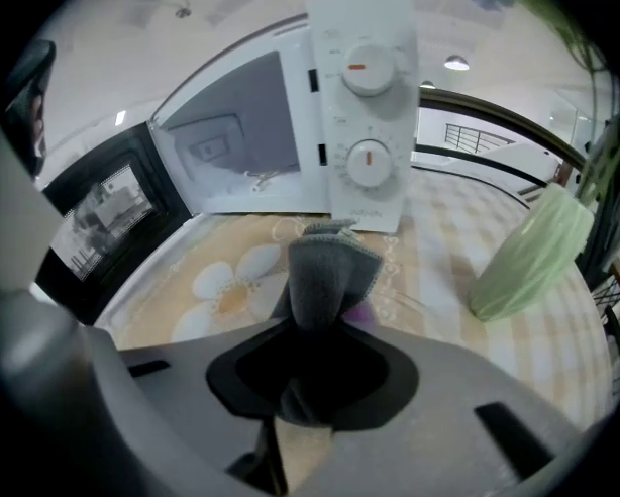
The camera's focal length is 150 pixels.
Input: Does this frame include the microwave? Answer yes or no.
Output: yes
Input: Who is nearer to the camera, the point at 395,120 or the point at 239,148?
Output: the point at 395,120
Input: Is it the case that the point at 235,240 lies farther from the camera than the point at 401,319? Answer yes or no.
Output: yes
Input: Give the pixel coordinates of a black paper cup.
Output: no black paper cup in this image
